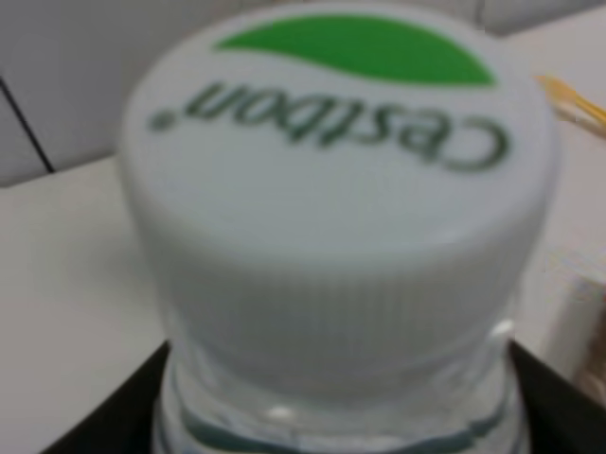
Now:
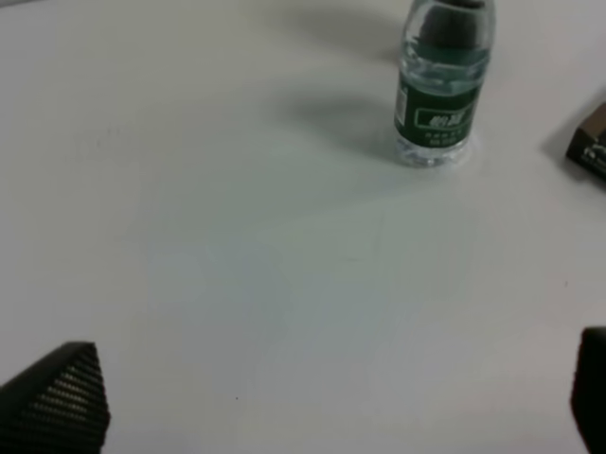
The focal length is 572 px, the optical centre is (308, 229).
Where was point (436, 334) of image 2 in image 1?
out of view
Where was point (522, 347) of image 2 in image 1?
out of view
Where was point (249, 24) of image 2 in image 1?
[41, 258]
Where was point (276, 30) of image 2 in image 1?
[83, 267]
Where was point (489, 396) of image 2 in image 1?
out of view
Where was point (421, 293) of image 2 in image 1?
out of view
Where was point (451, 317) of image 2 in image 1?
out of view
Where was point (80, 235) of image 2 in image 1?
out of view
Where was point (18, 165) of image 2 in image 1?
out of view
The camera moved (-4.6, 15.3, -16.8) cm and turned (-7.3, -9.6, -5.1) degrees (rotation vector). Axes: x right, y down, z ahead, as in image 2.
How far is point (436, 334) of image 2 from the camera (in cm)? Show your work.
Match in image 1: out of view, so can't triangulate
Estimated depth ≈ 35.4 cm
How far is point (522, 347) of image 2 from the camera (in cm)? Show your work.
Match in image 1: out of view, so can't triangulate
Estimated depth ≈ 34.8 cm
